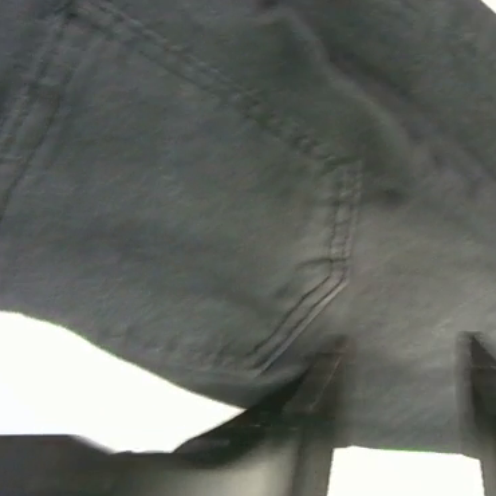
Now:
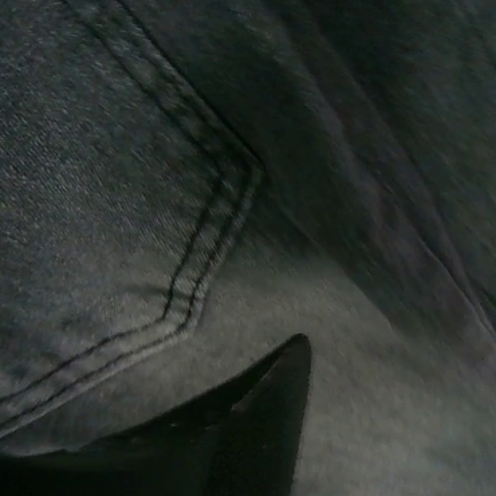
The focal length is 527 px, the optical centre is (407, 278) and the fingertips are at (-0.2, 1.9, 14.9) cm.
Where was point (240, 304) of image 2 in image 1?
[371, 254]
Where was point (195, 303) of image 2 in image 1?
[346, 261]
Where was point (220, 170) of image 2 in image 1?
[339, 170]
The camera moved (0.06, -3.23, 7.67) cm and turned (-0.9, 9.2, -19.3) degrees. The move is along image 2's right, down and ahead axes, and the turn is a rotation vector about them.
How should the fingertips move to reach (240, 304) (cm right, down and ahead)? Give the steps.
Same point in image 1: (371, 254)
Lens distortion: small
Without the rotation = (371, 254) rotated by (0.9, -9.2, 19.3) degrees = (298, 220)
Disparity in y = 220 − 304 = -84 px
Pixels from centre = 220 − 278 = -58 px
Depth = (focal length × move down − pixels from centre × move ahead) ÷ disparity = (527 × (-3.23) − (-58) × 7.67) ÷ (-84) = (-1702.21 − (-444.86)) ÷ (-84) = -1257.35 ÷ (-84) = 15.0 cm
Right of the camera = (x − centre x) × depth ÷ focal length = (240 − 407) × 15.0 ÷ 527 = -4.8 cm
Down from the camera = (y − centre y) × depth ÷ focal length = (304 − 278) × 15.0 ÷ 527 = 0.7 cm
From the fingertips = (right, down, depth) − fingertips = (-4.8, 0.7, 15.0) − (-0.2, 1.9, 14.9) = (-4.6, -1.2, 0.1) cm
Between the fingers? maybe
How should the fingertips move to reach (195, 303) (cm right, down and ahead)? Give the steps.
Same point in image 1: (346, 261)
Lens distortion: small
Without the rotation = (346, 261) rotated by (0.9, -9.2, 19.3) degrees = (270, 218)
Disparity in y = 218 − 303 = -85 px
Pixels from centre = 218 − 278 = -60 px
Depth = (focal length × move down − pixels from centre × move ahead) ÷ disparity = (527 × (-3.23) − (-60) × 7.67) ÷ (-85) = (-1702.21 − (-460.2)) ÷ (-85) = -1242.01 ÷ (-85) = 14.6 cm
Right of the camera = (x − centre x) × depth ÷ focal length = (195 − 407) × 14.6 ÷ 527 = -5.9 cm
Down from the camera = (y − centre y) × depth ÷ focal length = (303 − 278) × 14.6 ÷ 527 = 0.7 cm
From the fingertips = (right, down, depth) − fingertips = (-5.9, 0.7, 14.6) − (-0.2, 1.9, 14.9) = (-5.7, -1.2, -0.3) cm
Between the fingers? no
